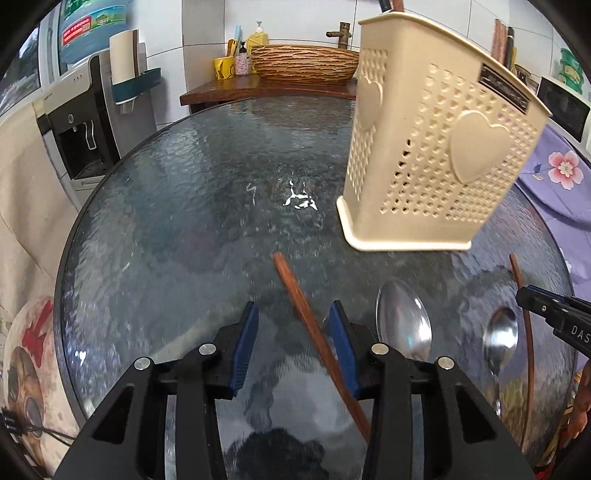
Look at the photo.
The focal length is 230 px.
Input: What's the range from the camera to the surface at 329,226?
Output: 18.2 centimetres, roughly.
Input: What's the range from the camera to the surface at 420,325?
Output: 11.5 centimetres, roughly.
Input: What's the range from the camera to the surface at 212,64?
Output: 66.5 centimetres, roughly.
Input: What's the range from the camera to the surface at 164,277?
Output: 14.4 centimetres, roughly.
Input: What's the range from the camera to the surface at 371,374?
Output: 6.4 centimetres, roughly.
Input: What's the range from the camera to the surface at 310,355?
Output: 11.8 centimetres, roughly.
